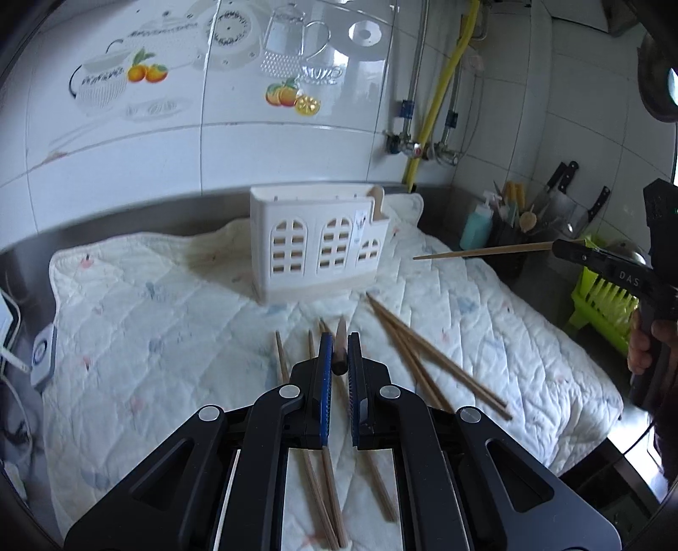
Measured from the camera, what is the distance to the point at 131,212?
28.9cm

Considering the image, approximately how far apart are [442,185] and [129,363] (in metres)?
0.775

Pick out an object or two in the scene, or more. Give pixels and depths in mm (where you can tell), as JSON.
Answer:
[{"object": "long stick", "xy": [483, 251]}, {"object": "white plastic utensil holder", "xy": [316, 247], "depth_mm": 322}, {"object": "wooden chopstick", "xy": [341, 339]}, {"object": "quilted white mat", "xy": [169, 305], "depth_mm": 297}]

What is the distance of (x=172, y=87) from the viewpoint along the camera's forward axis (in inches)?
9.46

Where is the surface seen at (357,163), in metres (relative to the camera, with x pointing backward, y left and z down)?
(-0.496, -0.033, -0.224)

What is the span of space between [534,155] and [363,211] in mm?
686

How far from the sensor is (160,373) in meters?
0.213

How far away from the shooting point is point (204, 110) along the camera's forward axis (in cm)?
29.1

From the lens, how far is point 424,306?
38.1cm

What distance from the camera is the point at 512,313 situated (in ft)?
1.285

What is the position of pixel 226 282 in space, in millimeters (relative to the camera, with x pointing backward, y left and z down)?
(-358, 169, 13)

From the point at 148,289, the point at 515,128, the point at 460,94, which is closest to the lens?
the point at 148,289

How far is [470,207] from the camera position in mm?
642

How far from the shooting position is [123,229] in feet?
0.947

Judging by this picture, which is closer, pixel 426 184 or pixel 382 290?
pixel 382 290

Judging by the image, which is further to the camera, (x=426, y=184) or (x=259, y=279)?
(x=426, y=184)

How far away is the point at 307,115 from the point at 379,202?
0.199 metres

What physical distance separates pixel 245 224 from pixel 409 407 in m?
0.387
